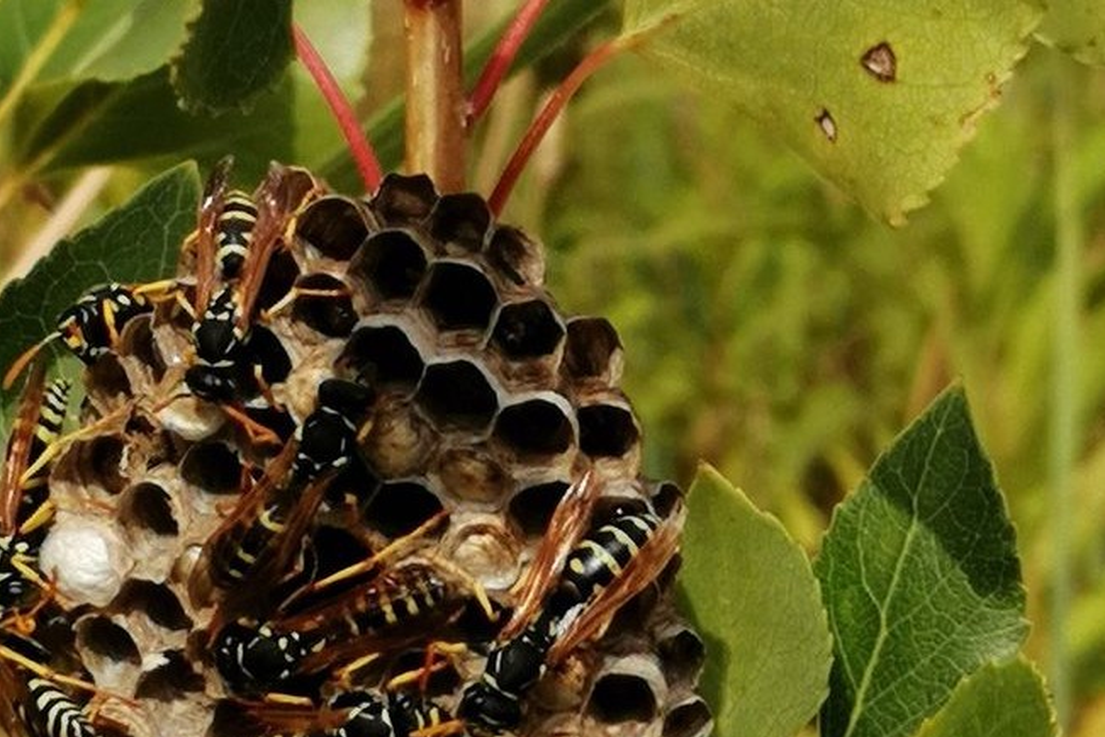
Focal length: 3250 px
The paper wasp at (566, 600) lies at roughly 179 mm from the camera.
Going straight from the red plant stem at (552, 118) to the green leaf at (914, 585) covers 36 mm.
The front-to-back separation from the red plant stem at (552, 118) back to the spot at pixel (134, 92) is 60 mm.
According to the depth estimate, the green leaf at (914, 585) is 196 mm from the camera.
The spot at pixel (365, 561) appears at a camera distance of 183 mm.
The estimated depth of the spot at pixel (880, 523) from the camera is 198 mm.
